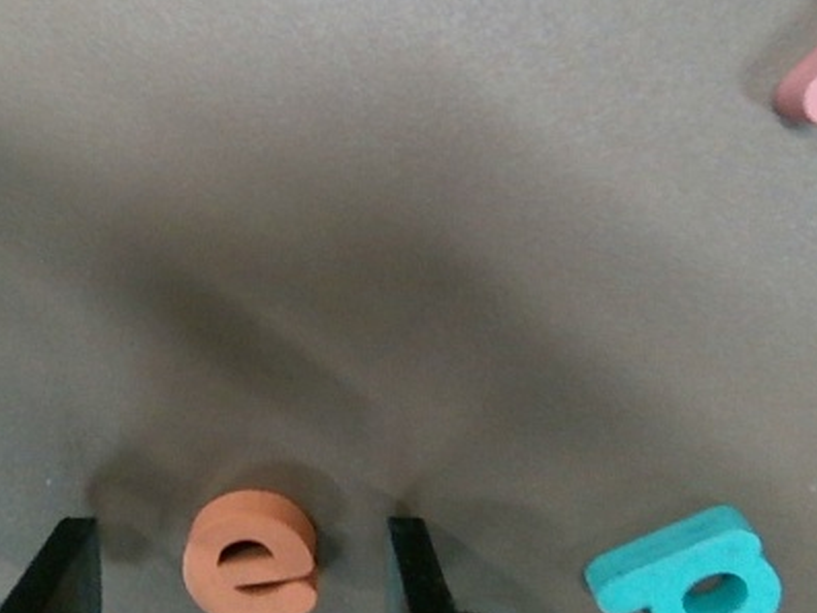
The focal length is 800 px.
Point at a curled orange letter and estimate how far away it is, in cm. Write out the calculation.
Location: (250, 554)
Opposite edges: (184, 558), (314, 558)
Apparent span = 314 - 184 = 130 px
Physical span ≈ 2.4 cm
Distance = focal length * physical span / apparent span = 800 * 2.4 / 130 = 14.8 cm
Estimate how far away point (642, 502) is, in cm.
14.9
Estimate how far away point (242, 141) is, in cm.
13.2
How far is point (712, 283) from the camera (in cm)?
13.6
